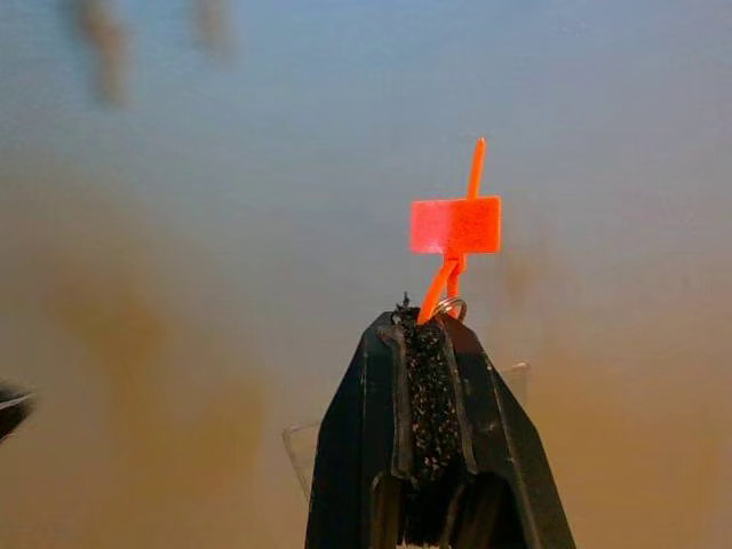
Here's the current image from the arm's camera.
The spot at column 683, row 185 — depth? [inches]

Somewhere near 7.8 in.

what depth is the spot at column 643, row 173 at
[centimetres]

About 19.8 cm.

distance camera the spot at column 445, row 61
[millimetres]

186 mm or so.

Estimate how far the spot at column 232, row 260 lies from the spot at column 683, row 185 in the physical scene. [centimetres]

Just about 21.3 cm.

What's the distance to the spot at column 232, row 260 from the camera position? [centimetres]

Around 24.3 cm.

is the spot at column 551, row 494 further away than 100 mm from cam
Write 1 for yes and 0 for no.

0

